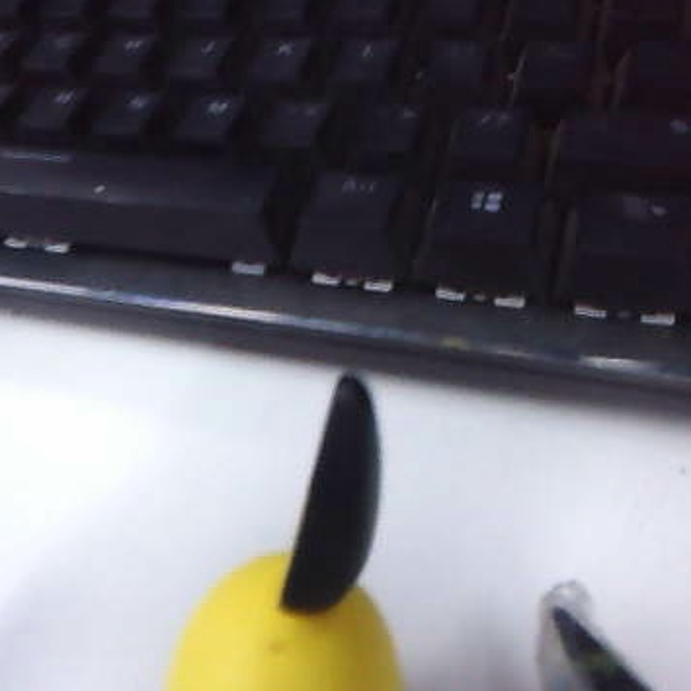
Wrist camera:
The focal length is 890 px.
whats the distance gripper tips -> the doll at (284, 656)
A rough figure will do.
Looks like 0.01 m.
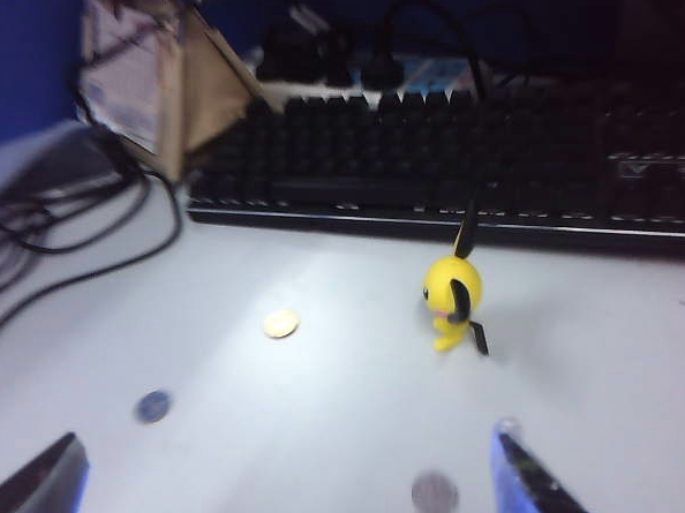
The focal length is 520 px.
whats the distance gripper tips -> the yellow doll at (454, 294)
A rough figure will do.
Looks like 0.16 m.
